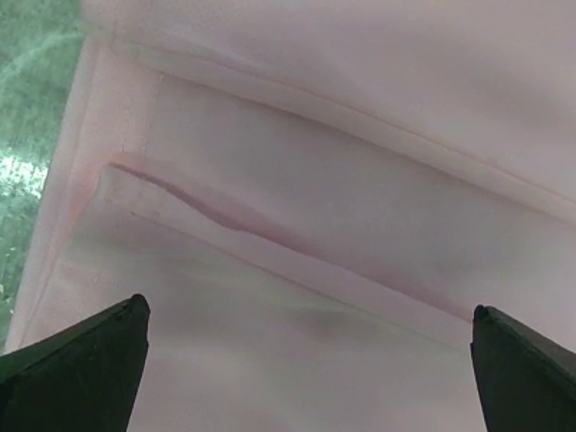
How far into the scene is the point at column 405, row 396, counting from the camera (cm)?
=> about 21.1 centimeters
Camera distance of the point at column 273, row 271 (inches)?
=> about 7.4 inches
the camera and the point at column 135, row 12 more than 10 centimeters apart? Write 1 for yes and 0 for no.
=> 1
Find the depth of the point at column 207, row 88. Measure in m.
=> about 0.168 meters
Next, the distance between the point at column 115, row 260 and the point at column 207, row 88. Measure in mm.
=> about 61 millimeters
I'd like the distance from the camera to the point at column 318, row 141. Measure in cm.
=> about 17.7 centimeters
